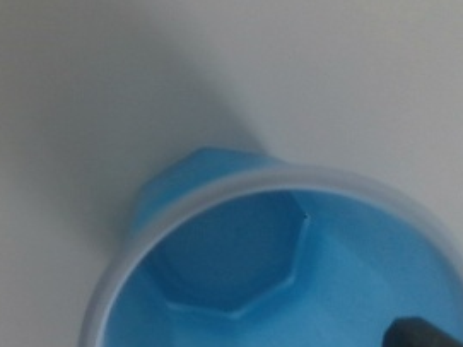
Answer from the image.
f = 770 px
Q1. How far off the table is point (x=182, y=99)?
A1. 0 mm

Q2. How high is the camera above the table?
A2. 204 mm

